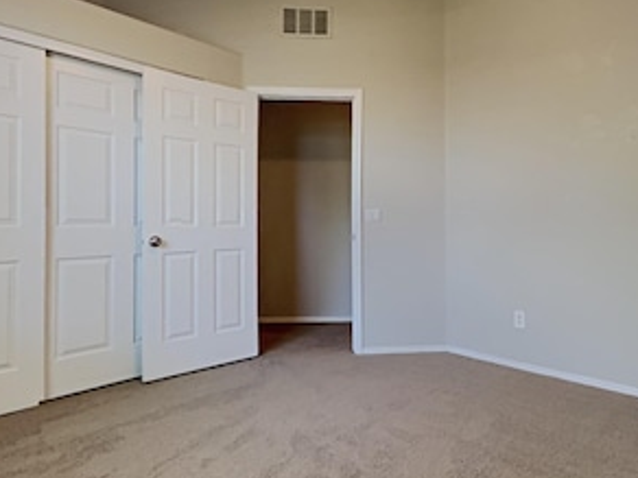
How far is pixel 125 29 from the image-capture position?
3.37 metres

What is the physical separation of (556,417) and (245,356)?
221 centimetres

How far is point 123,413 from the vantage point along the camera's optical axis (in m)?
2.95

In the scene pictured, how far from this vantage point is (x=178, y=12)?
3.90m

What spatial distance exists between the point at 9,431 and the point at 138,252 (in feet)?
3.78

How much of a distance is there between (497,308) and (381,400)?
1.19 metres

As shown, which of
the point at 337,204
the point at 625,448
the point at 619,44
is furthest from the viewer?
the point at 337,204

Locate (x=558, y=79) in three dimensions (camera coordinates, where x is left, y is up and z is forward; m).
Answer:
(-1.58, 1.05, 3.10)

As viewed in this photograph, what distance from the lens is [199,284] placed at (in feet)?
12.2

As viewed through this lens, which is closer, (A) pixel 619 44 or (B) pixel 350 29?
(A) pixel 619 44

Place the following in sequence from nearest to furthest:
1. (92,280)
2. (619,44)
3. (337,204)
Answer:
(619,44)
(92,280)
(337,204)

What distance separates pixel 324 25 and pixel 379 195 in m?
1.35

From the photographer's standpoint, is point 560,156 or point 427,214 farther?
point 427,214

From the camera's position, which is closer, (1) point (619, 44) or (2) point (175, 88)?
(1) point (619, 44)

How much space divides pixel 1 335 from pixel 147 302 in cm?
74

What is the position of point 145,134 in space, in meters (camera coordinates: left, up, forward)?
(1.02, 0.67, 3.46)

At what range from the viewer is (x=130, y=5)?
390cm

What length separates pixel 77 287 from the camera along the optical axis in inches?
131

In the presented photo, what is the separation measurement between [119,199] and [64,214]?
31 centimetres

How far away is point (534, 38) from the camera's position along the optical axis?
3.23 m

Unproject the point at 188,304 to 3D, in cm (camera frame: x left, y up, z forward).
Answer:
(79, -42, 367)

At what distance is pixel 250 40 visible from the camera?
3.91m

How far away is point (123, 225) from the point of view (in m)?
3.49
